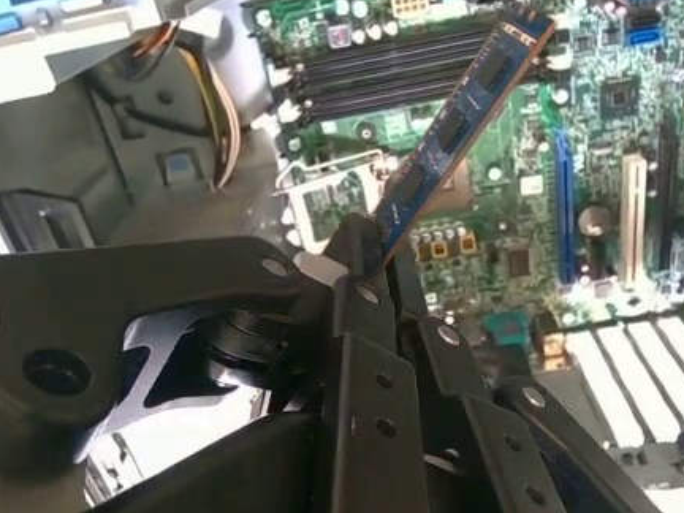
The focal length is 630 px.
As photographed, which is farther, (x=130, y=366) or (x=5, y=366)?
(x=130, y=366)

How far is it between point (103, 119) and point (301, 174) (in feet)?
0.412

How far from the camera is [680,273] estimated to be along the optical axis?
0.412m

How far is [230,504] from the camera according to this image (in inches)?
2.69

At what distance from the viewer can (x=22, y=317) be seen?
7.3 cm

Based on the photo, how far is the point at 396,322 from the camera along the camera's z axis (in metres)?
0.126

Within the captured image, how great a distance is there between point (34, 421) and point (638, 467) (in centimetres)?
32.7

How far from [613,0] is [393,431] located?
0.326 meters

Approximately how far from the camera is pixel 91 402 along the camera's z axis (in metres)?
0.068

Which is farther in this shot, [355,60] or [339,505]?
[355,60]

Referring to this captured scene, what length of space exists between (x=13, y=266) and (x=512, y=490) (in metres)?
0.069

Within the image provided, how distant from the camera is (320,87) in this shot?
35.6 cm

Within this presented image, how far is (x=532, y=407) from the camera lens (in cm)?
11.0

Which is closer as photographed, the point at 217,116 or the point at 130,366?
the point at 130,366

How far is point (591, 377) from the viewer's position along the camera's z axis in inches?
15.33

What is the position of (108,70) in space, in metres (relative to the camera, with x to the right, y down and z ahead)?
(-0.136, -0.109, 0.369)

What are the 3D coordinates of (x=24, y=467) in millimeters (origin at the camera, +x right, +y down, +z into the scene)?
(-34, 22, 66)

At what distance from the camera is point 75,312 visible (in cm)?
7.8

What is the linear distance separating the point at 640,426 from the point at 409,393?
1.021 feet

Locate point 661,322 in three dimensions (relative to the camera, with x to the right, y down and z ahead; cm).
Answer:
(22.0, 4.5, 42.5)

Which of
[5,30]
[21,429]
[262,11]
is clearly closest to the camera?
[21,429]

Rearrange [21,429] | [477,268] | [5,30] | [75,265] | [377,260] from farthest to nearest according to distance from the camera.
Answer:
1. [477,268]
2. [5,30]
3. [377,260]
4. [75,265]
5. [21,429]

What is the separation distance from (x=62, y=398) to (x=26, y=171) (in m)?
0.241
